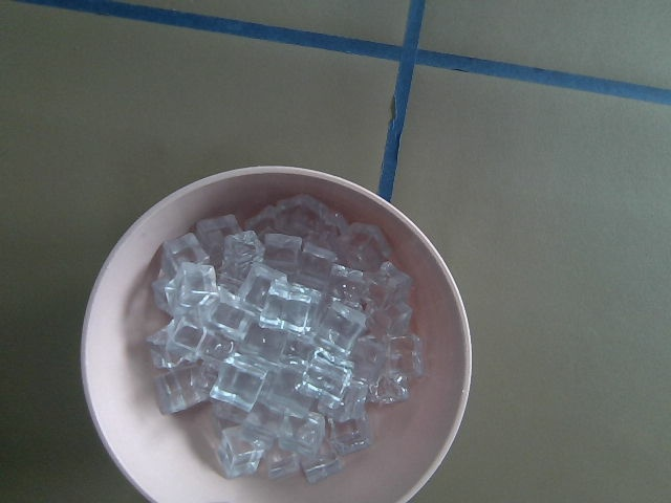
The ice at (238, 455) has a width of 1.1 inches.
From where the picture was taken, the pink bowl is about 11.3 inches away.
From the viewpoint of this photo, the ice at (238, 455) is 11.8 inches away.
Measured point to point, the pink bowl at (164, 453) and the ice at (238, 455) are 1.7 inches apart.
